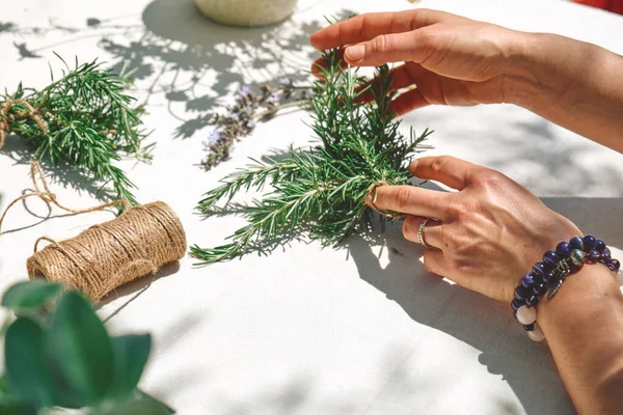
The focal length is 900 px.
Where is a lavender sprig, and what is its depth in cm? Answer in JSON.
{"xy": [250, 115], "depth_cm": 81.0}
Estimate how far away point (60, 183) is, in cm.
73.1
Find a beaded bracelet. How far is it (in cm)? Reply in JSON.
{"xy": [556, 277], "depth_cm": 60.9}
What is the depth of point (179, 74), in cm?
86.4
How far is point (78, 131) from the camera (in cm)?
72.5
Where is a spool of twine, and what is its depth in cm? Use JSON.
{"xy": [111, 251], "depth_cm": 63.9}
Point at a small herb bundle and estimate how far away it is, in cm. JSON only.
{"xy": [322, 168], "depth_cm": 69.4}
